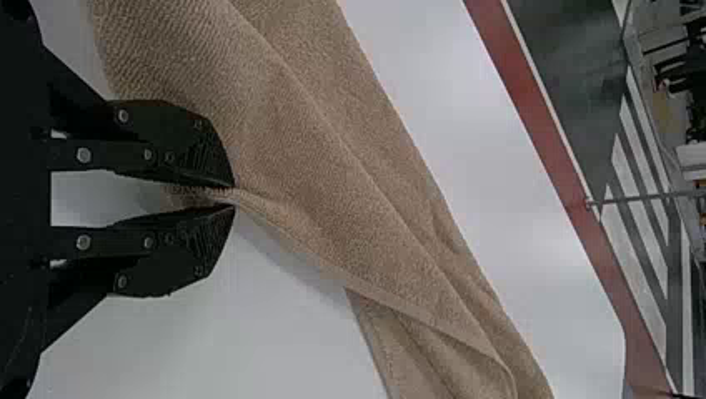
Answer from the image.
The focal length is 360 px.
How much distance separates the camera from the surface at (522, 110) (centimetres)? approx. 247.3 cm
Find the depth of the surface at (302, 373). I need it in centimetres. approx. 22.0 cm
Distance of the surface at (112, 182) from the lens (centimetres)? approx. 17.6 cm
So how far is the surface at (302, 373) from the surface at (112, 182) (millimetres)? approx. 151 mm
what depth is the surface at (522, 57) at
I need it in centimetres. approx. 261.8 cm
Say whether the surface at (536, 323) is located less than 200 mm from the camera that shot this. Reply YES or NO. NO
